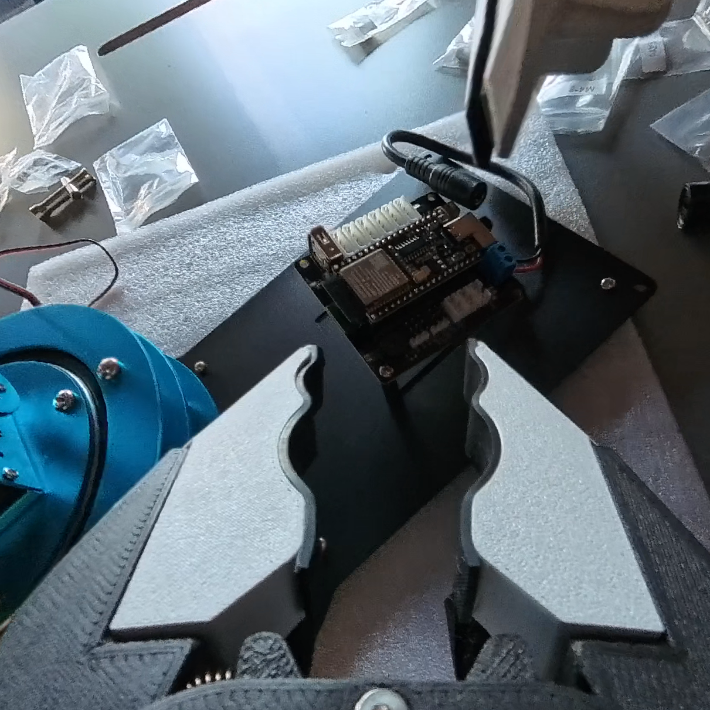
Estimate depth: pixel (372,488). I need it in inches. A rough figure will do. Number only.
7
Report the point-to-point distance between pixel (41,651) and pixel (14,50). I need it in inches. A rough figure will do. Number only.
25
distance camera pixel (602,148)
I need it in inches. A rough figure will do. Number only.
8
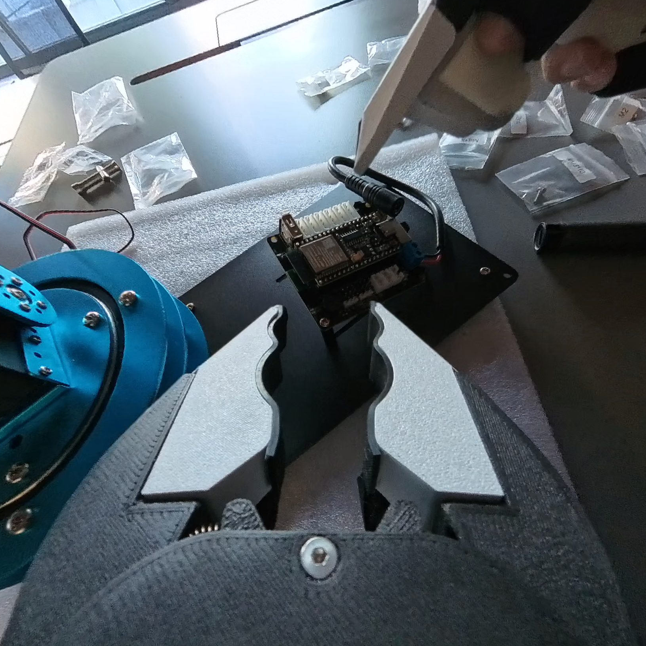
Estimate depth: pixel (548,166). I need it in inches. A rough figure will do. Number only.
8
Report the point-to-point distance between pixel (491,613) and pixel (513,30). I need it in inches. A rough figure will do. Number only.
7
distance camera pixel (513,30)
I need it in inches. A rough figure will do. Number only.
5
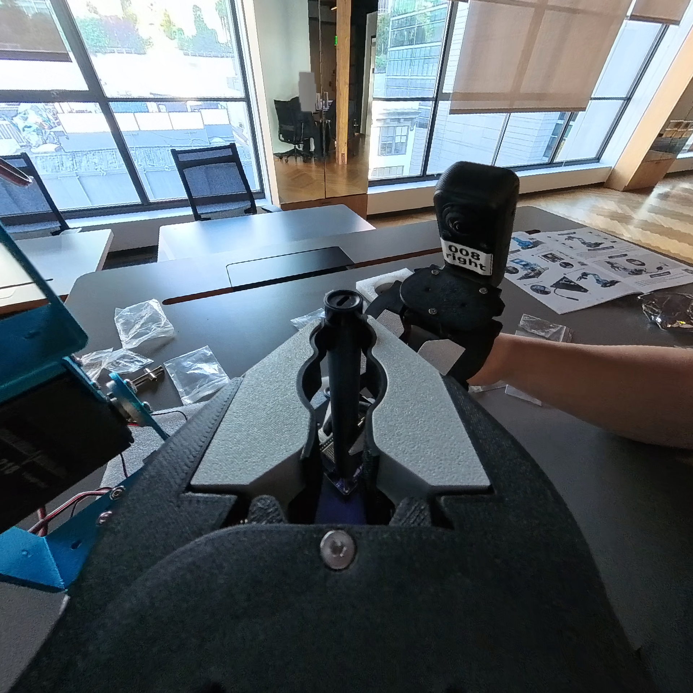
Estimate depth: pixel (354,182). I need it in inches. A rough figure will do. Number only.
117
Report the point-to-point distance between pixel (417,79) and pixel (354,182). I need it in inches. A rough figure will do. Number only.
57
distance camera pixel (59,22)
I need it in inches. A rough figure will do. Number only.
81
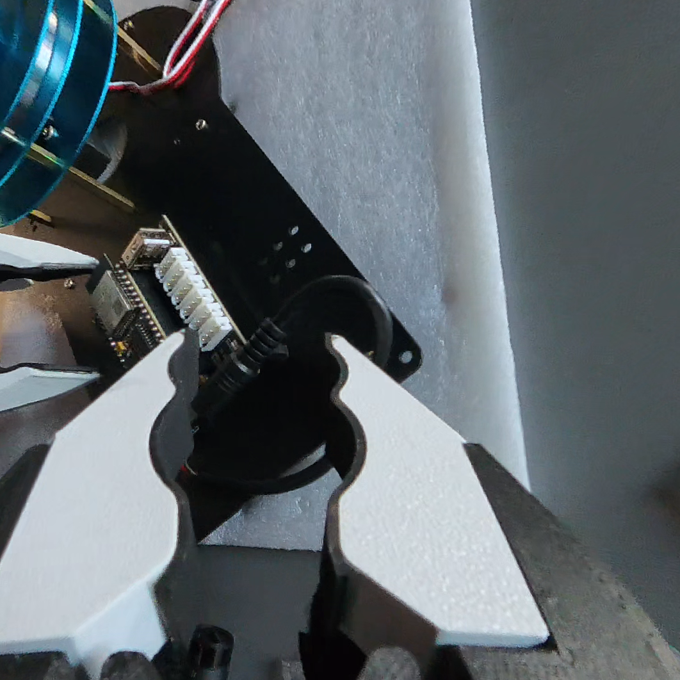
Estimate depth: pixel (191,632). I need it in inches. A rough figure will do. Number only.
7
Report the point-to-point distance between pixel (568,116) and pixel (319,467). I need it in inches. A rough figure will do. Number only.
5
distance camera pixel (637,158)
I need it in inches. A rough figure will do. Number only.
6
